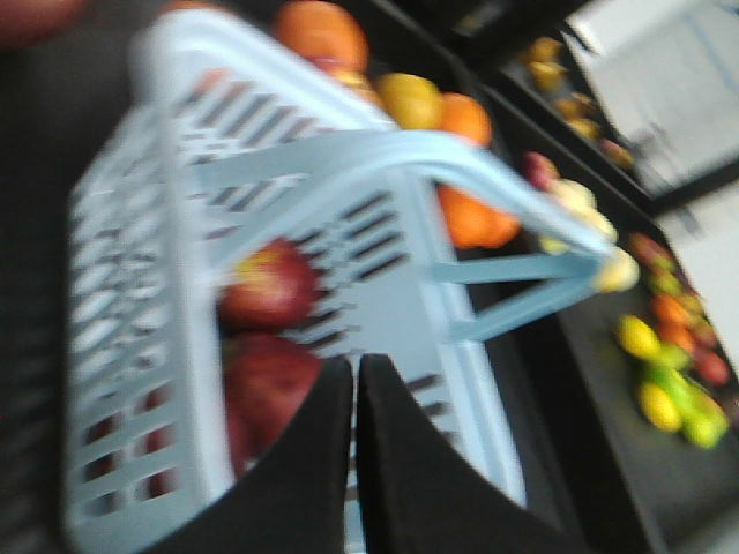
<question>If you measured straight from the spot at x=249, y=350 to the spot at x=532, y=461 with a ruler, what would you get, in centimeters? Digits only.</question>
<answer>43.3</answer>
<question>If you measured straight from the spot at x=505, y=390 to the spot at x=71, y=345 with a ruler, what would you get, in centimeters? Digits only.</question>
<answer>50.0</answer>
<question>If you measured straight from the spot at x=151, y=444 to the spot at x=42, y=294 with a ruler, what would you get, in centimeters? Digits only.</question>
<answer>13.5</answer>
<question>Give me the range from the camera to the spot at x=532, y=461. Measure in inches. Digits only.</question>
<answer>25.4</answer>
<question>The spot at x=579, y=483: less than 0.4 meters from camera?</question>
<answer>no</answer>
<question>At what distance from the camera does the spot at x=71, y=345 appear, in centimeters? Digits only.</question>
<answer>31.6</answer>
